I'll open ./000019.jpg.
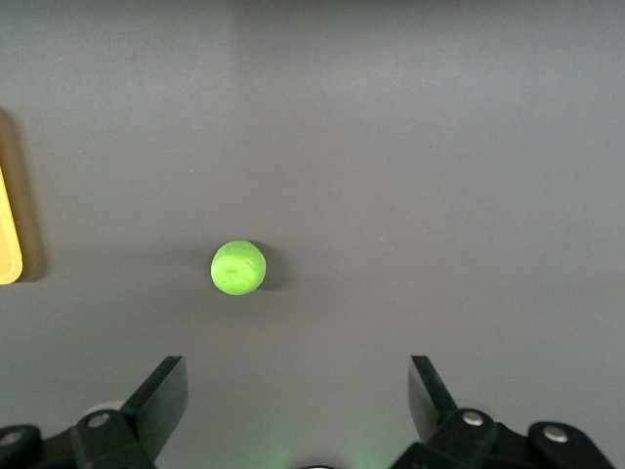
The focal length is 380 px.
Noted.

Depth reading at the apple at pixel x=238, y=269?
Approximately 510 mm.

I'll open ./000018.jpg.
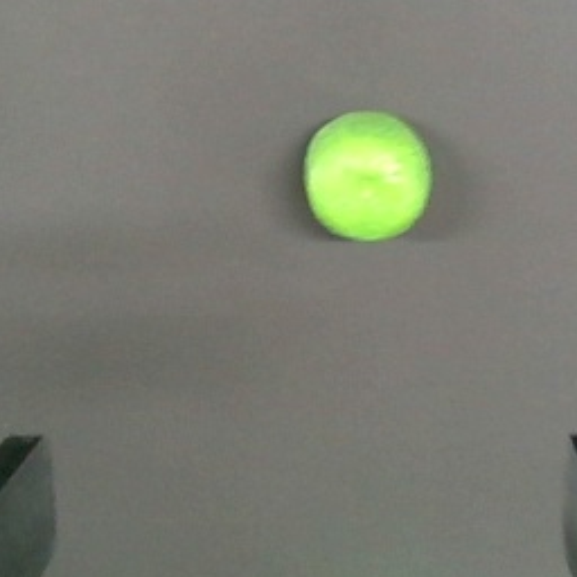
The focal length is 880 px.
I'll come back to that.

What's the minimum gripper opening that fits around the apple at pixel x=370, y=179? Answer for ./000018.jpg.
About 73 mm across.

